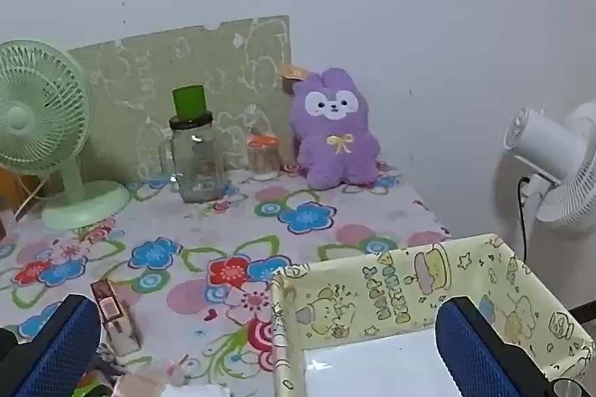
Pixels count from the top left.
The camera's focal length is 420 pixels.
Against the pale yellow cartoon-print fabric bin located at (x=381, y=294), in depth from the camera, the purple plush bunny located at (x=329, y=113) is farther.
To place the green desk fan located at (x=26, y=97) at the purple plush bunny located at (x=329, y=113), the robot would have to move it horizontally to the right in the image.
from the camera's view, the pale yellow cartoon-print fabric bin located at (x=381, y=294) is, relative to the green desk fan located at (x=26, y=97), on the right.
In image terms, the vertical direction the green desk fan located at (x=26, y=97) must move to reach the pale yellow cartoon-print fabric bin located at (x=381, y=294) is down.
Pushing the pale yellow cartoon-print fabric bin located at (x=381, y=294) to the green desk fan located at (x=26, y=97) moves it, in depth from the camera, farther
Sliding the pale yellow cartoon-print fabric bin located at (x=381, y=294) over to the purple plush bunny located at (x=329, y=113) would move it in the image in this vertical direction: up.
